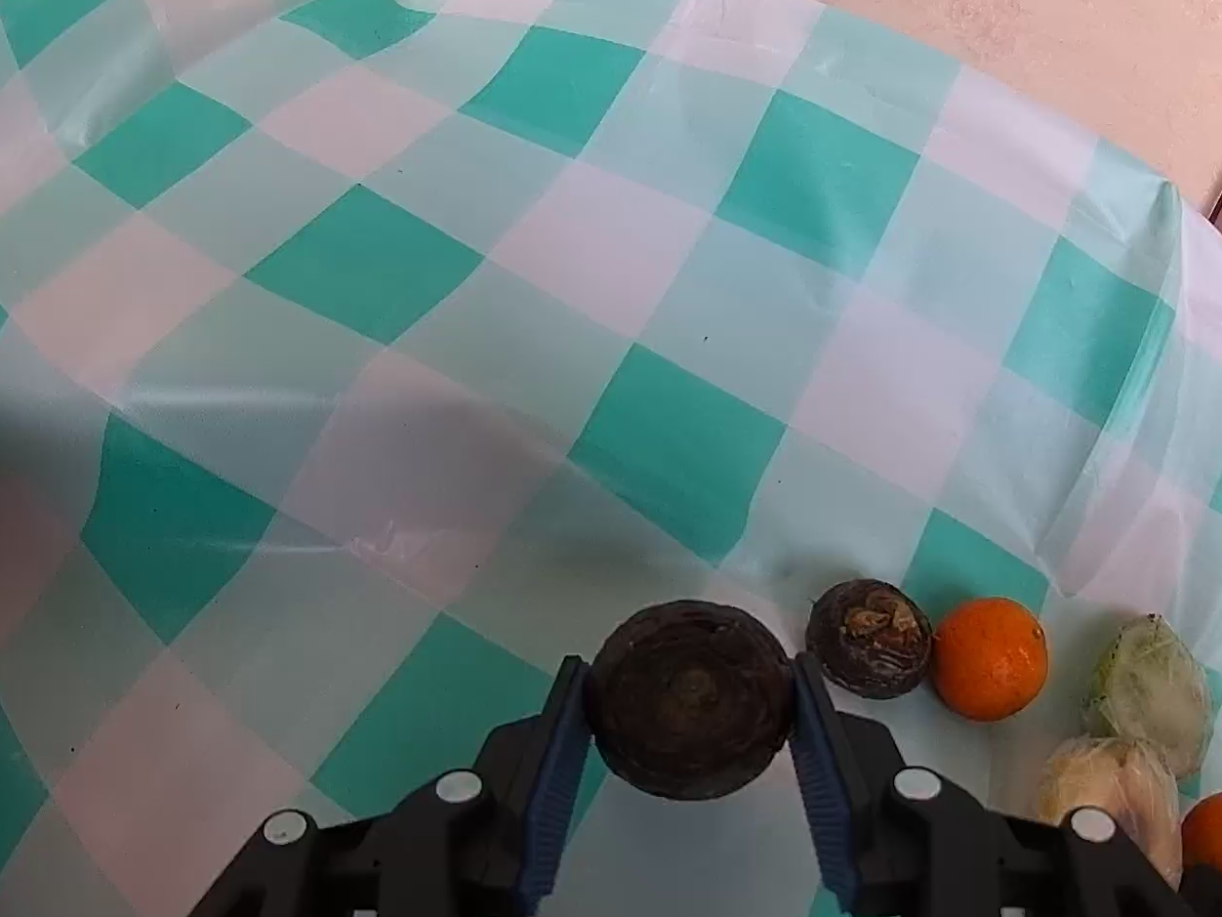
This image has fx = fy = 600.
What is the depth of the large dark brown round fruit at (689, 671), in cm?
11.6
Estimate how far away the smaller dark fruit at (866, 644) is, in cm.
16.9
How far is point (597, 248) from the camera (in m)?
0.186
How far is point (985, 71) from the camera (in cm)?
15.3
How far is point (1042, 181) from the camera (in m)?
0.162
